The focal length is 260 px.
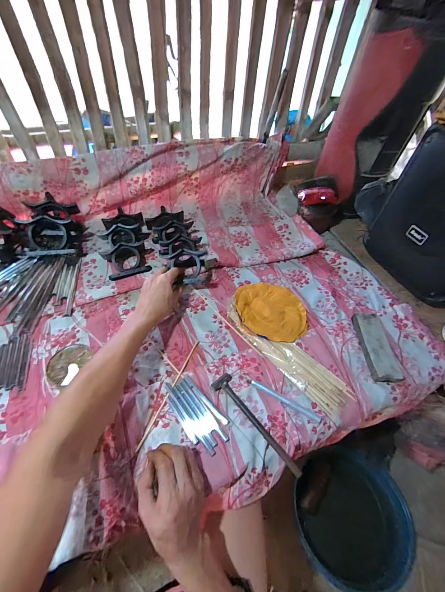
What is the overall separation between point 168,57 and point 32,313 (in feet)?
2.354

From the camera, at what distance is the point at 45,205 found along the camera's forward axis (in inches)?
26.26

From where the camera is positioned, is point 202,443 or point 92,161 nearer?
point 202,443

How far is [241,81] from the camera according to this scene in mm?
707

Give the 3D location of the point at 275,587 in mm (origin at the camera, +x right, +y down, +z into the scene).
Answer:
(150, 827, 723)

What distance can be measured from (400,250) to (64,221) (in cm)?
83.9

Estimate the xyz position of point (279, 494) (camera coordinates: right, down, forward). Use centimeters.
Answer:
(19.1, 66.3, 85.4)

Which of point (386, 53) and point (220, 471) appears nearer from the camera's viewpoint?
point (220, 471)

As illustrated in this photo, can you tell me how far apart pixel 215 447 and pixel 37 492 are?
24.9 cm

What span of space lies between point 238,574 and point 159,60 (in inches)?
40.50

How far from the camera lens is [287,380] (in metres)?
0.485

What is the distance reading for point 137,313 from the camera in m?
0.476

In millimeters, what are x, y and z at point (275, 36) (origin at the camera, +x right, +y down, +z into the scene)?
(135, -666, 654)

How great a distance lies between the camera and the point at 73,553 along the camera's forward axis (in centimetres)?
32.5

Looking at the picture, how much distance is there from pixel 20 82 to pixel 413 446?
137.1 cm

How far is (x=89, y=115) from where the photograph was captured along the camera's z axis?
25.81 inches

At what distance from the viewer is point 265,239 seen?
29.97 inches

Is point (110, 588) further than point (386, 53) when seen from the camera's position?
Yes

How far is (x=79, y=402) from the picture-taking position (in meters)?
0.305

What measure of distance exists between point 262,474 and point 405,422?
607 millimetres

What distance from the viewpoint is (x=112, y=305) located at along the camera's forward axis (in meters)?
0.588

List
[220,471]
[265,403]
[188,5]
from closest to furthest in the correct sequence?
[220,471], [265,403], [188,5]

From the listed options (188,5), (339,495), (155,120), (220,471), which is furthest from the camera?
(339,495)
